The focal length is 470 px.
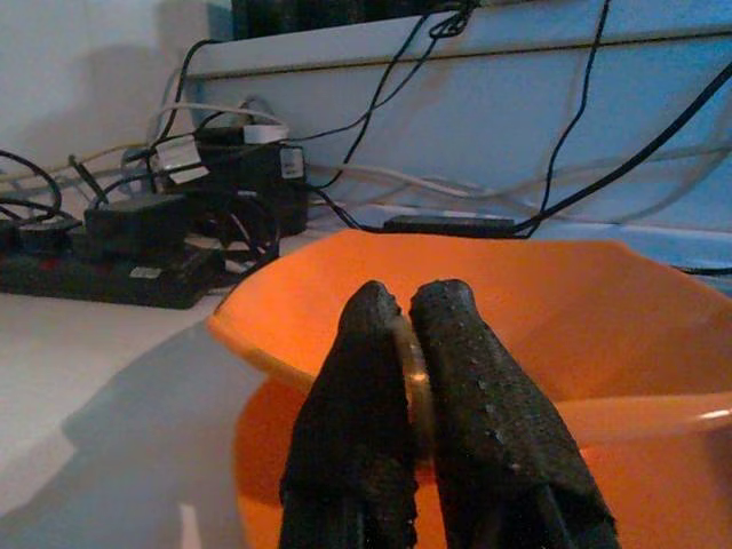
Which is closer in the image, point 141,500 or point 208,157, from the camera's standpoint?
point 141,500

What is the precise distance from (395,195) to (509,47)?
7.71 inches

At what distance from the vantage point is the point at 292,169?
554mm

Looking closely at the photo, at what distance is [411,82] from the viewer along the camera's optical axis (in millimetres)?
498

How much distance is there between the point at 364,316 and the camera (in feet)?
0.270

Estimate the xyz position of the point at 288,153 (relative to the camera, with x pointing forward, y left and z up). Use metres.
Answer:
(0.547, 0.094, 0.152)

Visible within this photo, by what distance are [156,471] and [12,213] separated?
1.397 feet

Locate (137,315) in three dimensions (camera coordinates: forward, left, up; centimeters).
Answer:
(34.5, 17.2, -2.5)

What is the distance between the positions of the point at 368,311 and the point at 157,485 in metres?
0.146

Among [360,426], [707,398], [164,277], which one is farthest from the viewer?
[164,277]

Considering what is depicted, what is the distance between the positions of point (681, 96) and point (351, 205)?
35.0cm

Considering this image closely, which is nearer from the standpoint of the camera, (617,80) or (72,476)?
(72,476)

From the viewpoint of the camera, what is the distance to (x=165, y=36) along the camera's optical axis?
63.2 centimetres

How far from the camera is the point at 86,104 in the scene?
0.552 metres

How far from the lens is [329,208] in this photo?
1.884ft

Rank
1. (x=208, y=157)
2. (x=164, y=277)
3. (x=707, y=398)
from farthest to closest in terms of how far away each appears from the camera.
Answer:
1. (x=208, y=157)
2. (x=164, y=277)
3. (x=707, y=398)

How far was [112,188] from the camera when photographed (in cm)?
57.2

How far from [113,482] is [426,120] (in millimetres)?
441

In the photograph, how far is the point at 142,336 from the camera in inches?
12.15

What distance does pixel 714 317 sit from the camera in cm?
17.1

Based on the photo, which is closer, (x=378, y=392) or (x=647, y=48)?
(x=378, y=392)

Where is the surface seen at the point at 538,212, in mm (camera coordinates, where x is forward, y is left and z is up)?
(465, -173, 70)

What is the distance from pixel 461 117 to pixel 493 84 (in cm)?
4.5
